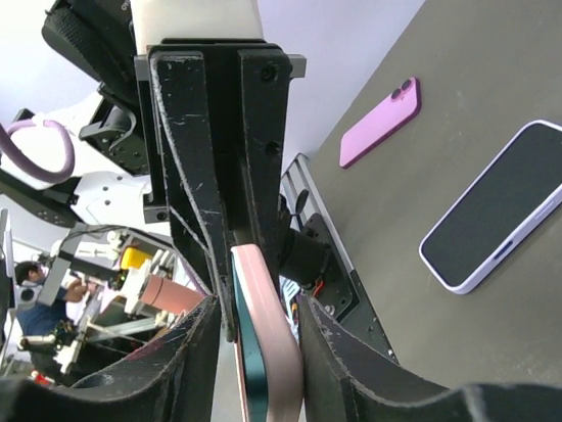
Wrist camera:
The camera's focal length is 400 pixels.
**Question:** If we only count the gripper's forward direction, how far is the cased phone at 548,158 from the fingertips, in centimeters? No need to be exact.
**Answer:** ~17 centimeters

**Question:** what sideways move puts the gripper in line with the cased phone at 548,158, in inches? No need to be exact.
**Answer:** 9 inches to the right

